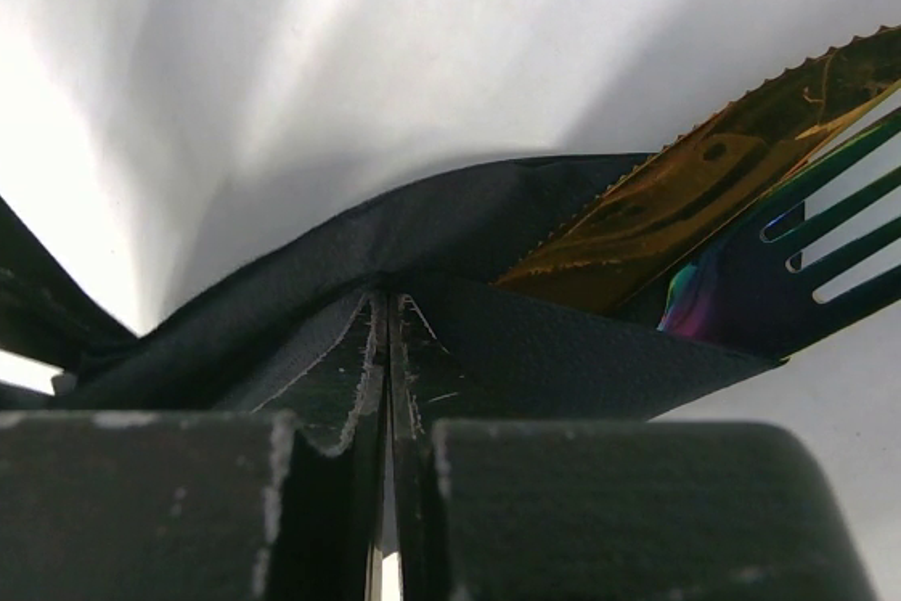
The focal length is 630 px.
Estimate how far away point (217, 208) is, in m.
0.184
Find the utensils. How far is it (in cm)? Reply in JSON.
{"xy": [741, 214], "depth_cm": 11.0}
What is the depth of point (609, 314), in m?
0.128
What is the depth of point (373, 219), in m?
0.153
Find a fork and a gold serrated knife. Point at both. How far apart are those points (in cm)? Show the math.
Fork: at (797, 246), depth ≈ 10.9 cm
Gold serrated knife: at (693, 190), depth ≈ 11.3 cm
Offset in the image plane ≈ 2.0 cm
Depth offset = 11.3 - 10.9 = 0.4 cm
Straight-line distance = sqrt(offset in the image plane^2 + depth offset^2) = sqrt(2.0^2 + 0.4^2) = 2.0 cm
